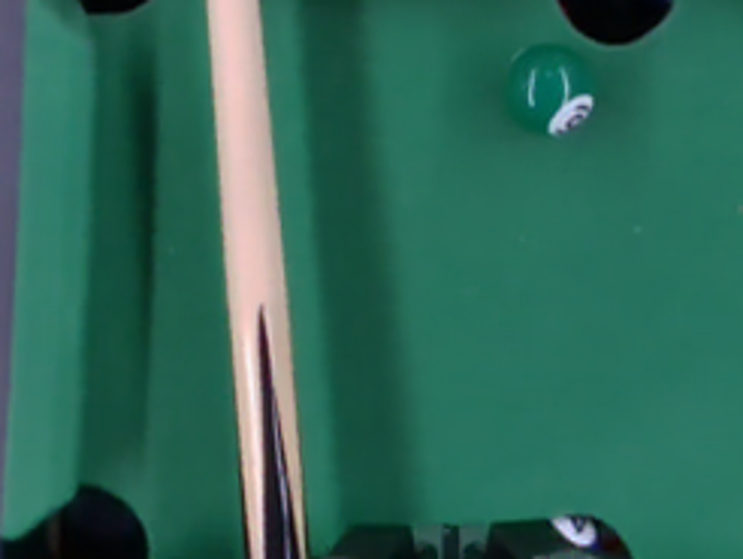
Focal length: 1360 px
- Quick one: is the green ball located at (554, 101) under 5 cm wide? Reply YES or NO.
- YES.
